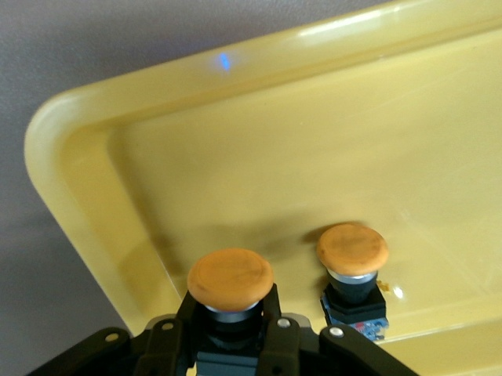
If you use the yellow tray @ x=361, y=117 as a reference, is the yellow button @ x=230, y=278 on the left or the right in the photo?
=> left
Is the gripper opening of 2 centimetres wide enough to fit around the yellow button @ x=230, y=278?
=> Nope.
Does the yellow button @ x=230, y=278 need to move down or up in the image so that it reaches the yellow tray @ x=361, y=117?
=> up
